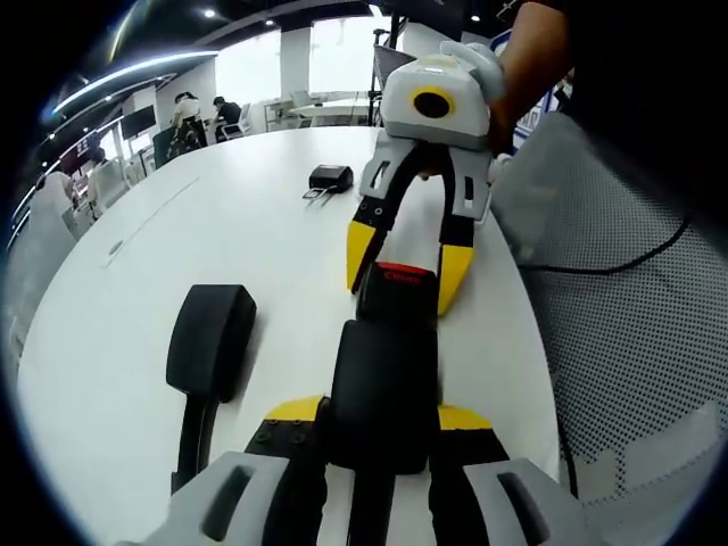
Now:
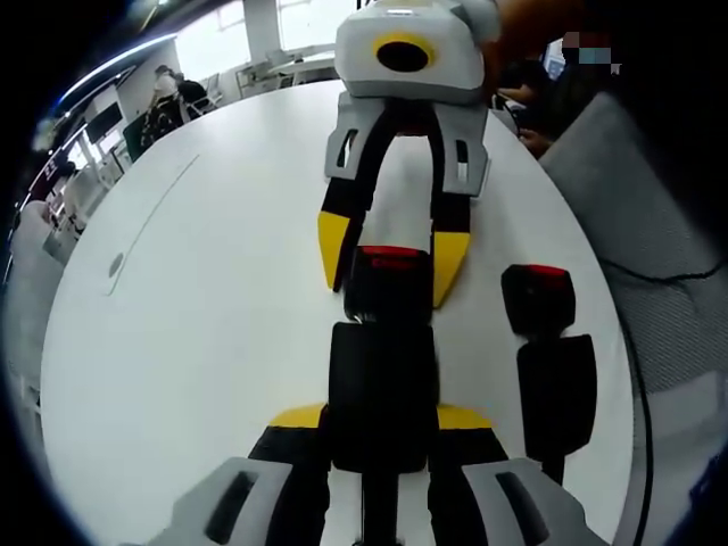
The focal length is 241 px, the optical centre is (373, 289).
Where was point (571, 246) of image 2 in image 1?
[486, 264]
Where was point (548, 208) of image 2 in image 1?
hidden
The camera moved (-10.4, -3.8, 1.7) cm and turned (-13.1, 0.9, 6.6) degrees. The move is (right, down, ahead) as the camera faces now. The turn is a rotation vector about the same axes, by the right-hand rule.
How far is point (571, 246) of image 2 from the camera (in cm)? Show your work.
Match in image 1: (486, 264)
Lens distortion: too large to triangulate
Estimated depth ~ 18.1 cm
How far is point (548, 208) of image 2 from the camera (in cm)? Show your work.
Match in image 1: hidden, so can't triangulate
Estimated depth ~ 20.6 cm
